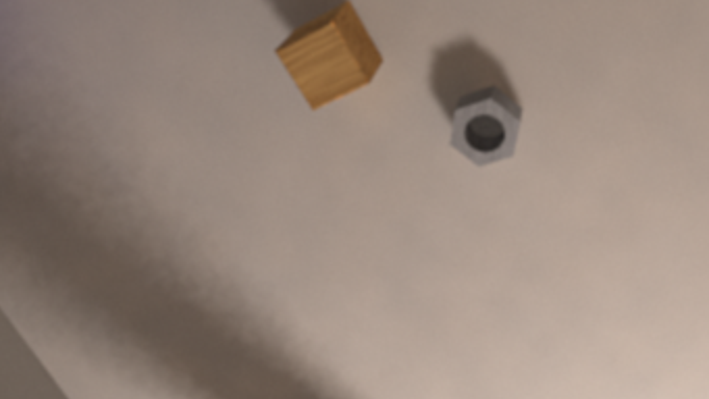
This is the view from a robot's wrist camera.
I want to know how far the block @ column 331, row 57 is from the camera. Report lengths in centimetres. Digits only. 28.2
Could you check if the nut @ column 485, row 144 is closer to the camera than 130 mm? No
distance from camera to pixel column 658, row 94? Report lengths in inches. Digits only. 11.2
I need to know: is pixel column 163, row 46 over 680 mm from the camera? No
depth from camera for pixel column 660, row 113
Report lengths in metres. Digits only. 0.287
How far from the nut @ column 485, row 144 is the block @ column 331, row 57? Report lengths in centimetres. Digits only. 7.1
